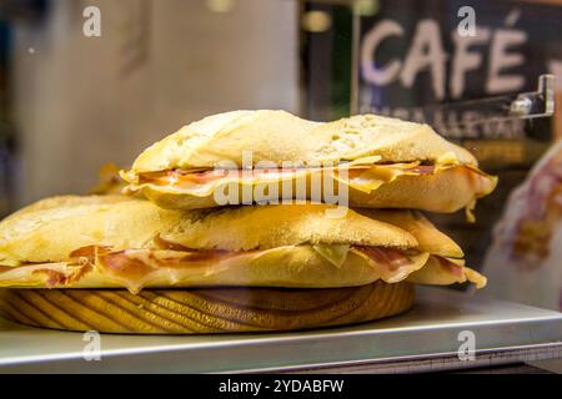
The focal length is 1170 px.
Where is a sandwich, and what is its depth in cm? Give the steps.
Pixel: (309, 158)
Edge pixels: (121, 173), (496, 181)
Apparent span = √((496 − 121)² + (181 − 173)²) = 375 px
Physical span ≈ 21.0 cm
Depth = focal length × physical span / apparent span = 1170 × 21.0 / 375 = 65.5 cm
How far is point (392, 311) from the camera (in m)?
0.700
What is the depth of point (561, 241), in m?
0.835
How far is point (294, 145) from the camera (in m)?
0.655
